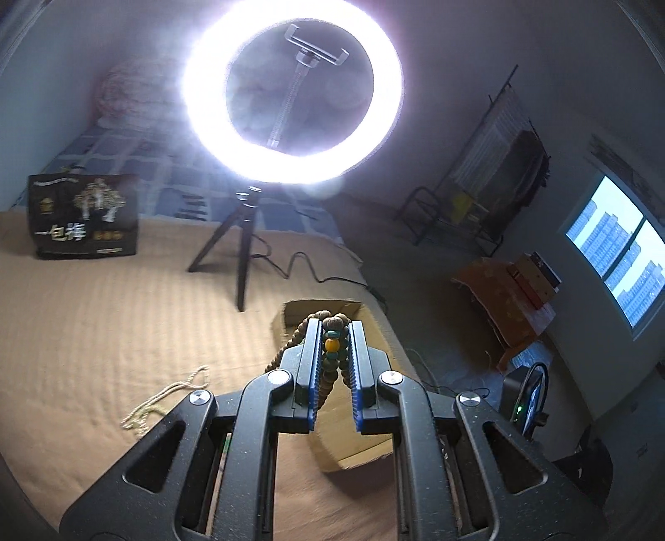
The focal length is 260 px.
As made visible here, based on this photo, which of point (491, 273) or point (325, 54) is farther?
point (491, 273)

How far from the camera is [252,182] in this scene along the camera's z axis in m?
0.333

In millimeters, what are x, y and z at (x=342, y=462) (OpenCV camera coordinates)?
(13, 269, 268)

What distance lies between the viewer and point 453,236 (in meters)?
2.536

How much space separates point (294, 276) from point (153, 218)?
33.3 centimetres

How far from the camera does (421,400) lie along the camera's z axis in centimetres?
6.6

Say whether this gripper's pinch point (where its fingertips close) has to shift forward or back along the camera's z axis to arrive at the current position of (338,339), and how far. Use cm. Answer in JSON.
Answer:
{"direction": "back", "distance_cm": 1.9}

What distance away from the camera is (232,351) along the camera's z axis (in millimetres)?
341

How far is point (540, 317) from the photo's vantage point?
1.290 m

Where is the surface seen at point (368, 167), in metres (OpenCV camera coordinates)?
(0.267, -0.707, 1.816)

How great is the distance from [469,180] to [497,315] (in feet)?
3.452

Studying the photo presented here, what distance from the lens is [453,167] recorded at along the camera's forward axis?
1.629 meters

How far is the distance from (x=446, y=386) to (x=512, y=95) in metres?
1.955

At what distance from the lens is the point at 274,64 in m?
0.219

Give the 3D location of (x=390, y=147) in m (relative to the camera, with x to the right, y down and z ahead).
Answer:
(0.425, -0.849, 1.721)

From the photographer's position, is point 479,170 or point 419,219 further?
point 419,219

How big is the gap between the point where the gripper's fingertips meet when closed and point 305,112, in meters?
0.262

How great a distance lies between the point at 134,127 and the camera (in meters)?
0.662

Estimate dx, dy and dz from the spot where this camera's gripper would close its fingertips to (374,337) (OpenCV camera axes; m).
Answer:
(0.073, 0.097, 0.300)

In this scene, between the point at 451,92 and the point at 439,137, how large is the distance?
439mm

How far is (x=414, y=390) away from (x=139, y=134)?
3.623ft

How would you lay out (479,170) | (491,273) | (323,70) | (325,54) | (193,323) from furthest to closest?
(479,170) → (491,273) → (193,323) → (323,70) → (325,54)

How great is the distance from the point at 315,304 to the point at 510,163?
2183 mm

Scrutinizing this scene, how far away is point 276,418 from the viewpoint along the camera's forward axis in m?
0.065

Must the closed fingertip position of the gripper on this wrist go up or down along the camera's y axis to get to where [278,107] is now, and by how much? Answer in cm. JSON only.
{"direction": "up", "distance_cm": 22.1}

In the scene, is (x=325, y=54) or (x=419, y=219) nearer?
(x=325, y=54)

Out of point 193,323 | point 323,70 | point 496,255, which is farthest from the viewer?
point 496,255
